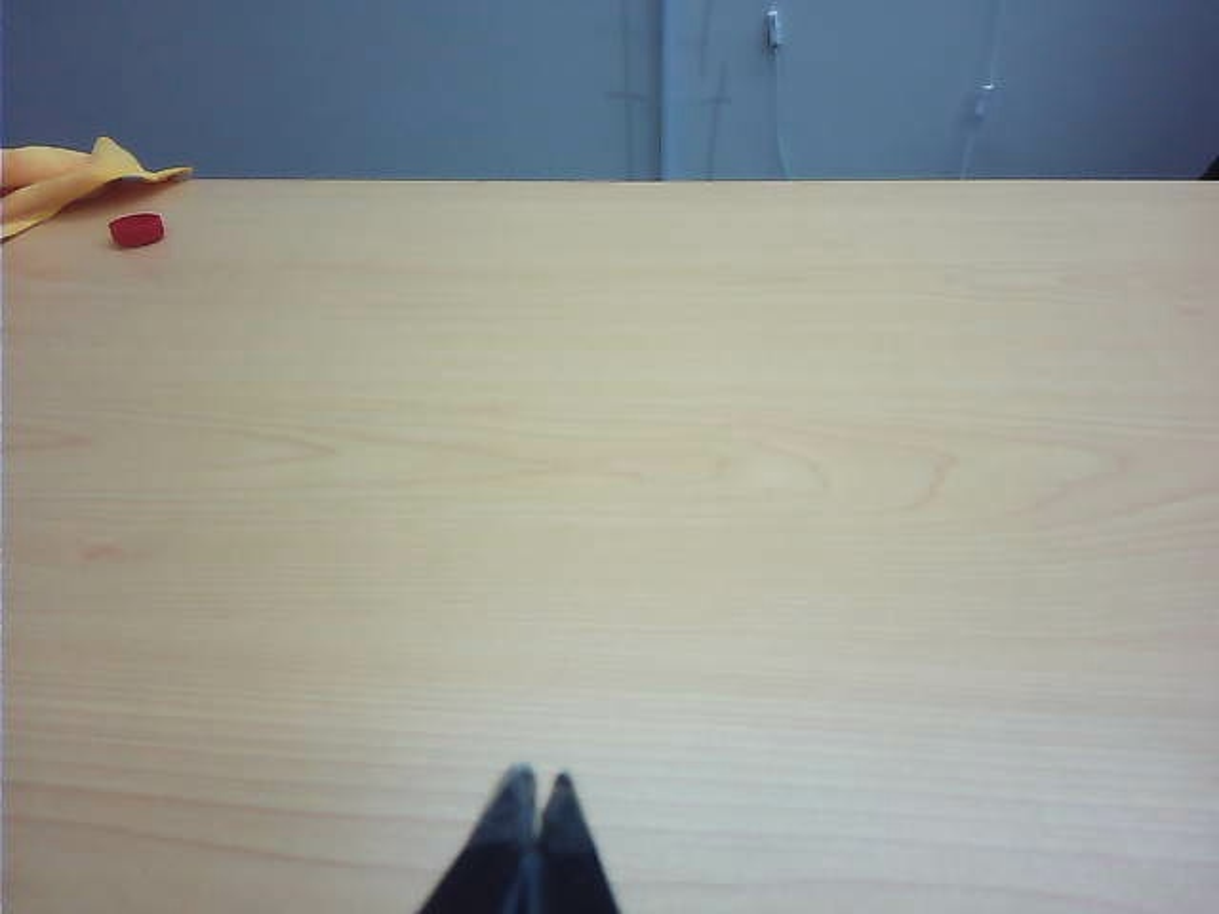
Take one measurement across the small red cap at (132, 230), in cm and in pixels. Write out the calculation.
Real size ≈ 3.6 cm
Endpoints: (109, 230), (164, 230)
Apparent size = 164 − 109 = 55 px
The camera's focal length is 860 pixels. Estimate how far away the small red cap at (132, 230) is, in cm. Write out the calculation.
Depth = focal length × real size ÷ apparent size = 860 × 3.6 ÷ 55 = 56.3 cm
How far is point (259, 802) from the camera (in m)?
0.243
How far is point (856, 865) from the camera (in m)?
0.224
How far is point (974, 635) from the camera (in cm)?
28.7
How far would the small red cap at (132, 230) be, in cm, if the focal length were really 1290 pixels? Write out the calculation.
Depth = focal length × real size ÷ apparent size = 1290 × 3.6 ÷ 55 = 84.4 cm
